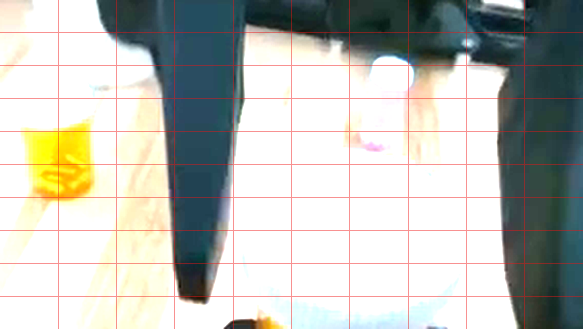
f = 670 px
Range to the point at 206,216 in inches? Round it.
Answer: Close to 3in.
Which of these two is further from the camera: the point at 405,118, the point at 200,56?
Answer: The point at 405,118 is farther.
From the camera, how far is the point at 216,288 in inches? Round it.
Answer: Depth: 15in.
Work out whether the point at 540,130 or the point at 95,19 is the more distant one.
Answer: The point at 95,19 is further away.
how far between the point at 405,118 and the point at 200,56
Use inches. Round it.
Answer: Approximately 17in.
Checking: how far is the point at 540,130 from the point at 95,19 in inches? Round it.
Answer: approx 16in
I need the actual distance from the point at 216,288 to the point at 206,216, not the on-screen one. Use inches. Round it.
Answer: Straight line: 12in.
